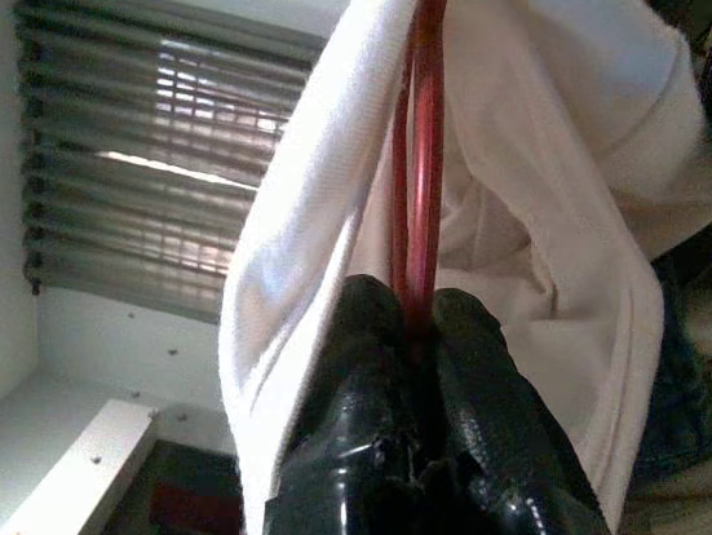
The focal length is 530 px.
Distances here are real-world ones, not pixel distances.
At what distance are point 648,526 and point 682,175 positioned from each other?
0.111 meters

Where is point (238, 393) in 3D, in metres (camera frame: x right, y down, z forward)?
(-0.017, 0.018, 0.077)

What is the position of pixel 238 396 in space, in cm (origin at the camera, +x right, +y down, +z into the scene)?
(-1.7, 1.9, 7.7)

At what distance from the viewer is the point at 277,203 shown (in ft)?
0.254

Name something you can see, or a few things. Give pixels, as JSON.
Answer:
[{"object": "thin red hanger", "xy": [420, 113]}]

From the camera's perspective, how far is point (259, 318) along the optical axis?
76 millimetres

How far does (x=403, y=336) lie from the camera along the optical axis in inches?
3.10

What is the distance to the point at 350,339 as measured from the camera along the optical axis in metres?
0.074

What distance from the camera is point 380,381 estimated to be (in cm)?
6.6

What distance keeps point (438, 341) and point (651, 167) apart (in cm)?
10.8

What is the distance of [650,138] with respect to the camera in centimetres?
14.1

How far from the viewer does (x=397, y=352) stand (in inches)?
2.90

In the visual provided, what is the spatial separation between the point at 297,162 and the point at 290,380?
0.032 metres

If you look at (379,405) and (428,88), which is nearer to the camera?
(379,405)

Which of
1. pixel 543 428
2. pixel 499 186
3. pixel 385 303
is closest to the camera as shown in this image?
pixel 543 428

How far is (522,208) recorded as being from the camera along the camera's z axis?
5.72 inches

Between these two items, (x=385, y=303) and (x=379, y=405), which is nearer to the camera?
(x=379, y=405)
